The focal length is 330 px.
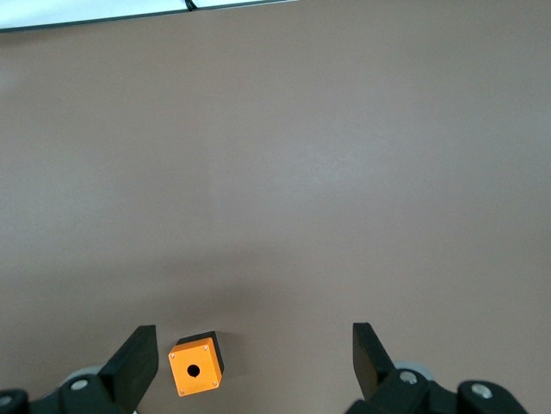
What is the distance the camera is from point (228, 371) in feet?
2.066

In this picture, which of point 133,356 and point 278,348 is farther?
point 278,348

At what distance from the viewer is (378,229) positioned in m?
0.620

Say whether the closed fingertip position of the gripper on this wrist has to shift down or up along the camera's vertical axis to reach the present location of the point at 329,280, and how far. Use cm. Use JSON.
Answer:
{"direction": "down", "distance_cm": 7.5}

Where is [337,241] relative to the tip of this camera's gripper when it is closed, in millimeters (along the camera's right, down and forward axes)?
(122, 3, 458)

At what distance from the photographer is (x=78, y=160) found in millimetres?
624

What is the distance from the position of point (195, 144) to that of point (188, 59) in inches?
6.27

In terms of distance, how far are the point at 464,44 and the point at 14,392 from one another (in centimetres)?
75.4

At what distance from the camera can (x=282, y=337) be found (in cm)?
62.7

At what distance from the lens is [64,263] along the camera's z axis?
628 millimetres

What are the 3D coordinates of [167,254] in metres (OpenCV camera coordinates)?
(-0.207, 0.086, 0.626)

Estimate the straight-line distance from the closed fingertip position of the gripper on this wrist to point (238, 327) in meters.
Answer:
0.496

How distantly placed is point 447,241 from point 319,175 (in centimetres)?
26.8

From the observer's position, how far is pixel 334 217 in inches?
24.44

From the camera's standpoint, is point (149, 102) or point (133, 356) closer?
point (133, 356)

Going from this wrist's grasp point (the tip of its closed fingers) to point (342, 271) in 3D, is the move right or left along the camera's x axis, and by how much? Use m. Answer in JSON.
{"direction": "right", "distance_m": 0.132}

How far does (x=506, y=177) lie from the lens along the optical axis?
615mm

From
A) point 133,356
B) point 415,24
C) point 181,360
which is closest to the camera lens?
point 133,356

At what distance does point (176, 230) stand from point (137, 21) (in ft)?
1.302

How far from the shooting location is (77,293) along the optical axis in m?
0.629

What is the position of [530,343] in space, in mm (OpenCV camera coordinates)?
(477, 254, 622)

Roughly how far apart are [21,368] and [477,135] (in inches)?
38.08

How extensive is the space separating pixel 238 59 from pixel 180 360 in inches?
21.52

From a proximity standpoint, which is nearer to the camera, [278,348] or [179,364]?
[179,364]

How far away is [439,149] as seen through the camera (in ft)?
2.019

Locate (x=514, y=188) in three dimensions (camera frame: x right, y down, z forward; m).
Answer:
(0.442, -0.037, 0.615)

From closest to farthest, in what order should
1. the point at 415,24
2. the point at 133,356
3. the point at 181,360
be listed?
1. the point at 133,356
2. the point at 181,360
3. the point at 415,24
